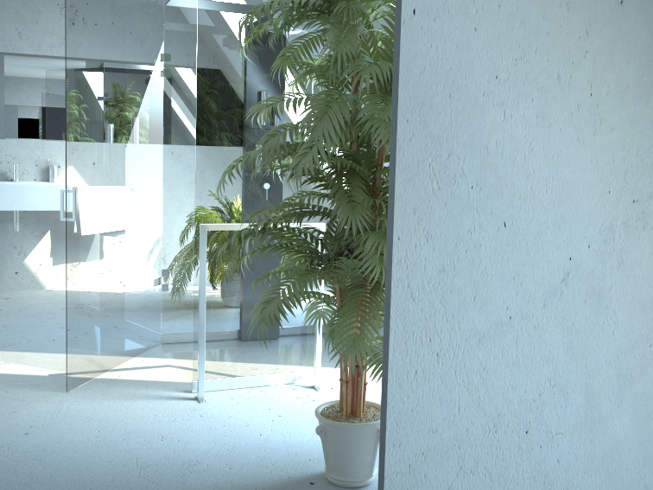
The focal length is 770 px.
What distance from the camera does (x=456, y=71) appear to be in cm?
168

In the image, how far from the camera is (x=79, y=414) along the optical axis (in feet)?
4.95

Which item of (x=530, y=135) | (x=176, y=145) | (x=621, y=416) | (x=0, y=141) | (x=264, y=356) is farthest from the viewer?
(x=621, y=416)

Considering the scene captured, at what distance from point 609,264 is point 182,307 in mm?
1060

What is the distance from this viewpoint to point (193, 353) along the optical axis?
157 centimetres

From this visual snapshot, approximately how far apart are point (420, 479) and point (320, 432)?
278mm

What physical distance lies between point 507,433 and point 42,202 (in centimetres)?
117

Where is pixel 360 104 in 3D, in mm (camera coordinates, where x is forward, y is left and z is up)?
(1628, -73, 301)

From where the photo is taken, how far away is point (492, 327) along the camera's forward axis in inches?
70.8

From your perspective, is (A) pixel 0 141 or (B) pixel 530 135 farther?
(B) pixel 530 135

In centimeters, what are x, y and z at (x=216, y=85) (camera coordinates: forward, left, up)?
(152, 22, 31)

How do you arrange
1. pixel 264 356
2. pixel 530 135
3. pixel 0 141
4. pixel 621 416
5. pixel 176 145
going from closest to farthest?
pixel 0 141 < pixel 176 145 < pixel 264 356 < pixel 530 135 < pixel 621 416

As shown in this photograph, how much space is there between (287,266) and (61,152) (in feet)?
1.62

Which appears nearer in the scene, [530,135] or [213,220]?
[213,220]

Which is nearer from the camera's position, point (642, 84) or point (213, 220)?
point (213, 220)

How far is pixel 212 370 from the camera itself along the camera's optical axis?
62.6 inches

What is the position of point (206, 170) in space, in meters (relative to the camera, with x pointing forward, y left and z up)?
(1.53, 0.24, 0.15)

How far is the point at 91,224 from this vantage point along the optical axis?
1.47m

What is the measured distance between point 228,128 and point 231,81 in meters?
0.09

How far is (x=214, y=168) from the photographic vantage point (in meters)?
1.54

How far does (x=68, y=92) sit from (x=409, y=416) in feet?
3.27

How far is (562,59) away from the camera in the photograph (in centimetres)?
177

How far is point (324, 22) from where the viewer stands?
1.58 m
